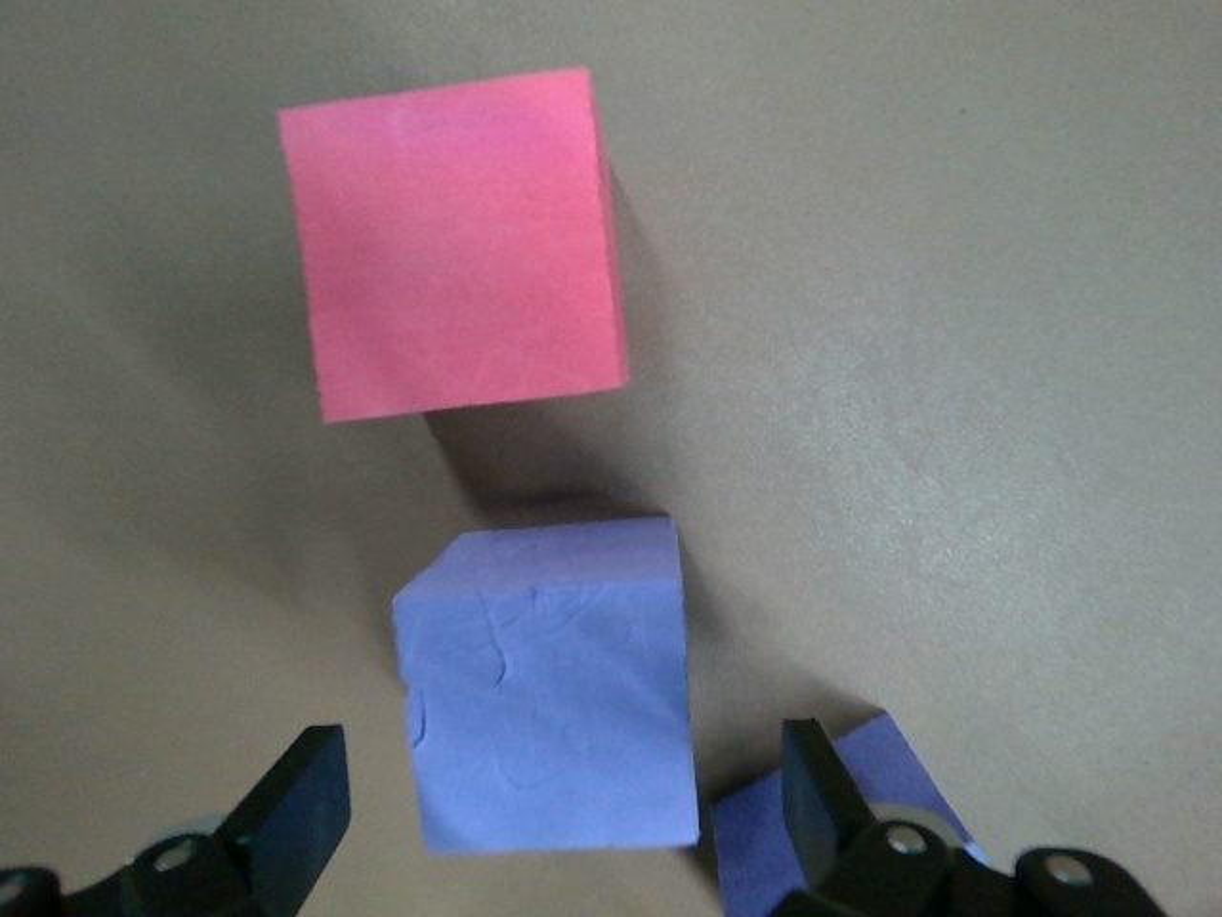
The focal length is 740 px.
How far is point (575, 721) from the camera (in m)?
0.148
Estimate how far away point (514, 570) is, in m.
0.161
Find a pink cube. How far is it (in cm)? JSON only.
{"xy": [455, 220], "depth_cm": 13.7}
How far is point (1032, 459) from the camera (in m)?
0.197
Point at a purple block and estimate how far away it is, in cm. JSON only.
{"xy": [541, 635], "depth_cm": 14.6}
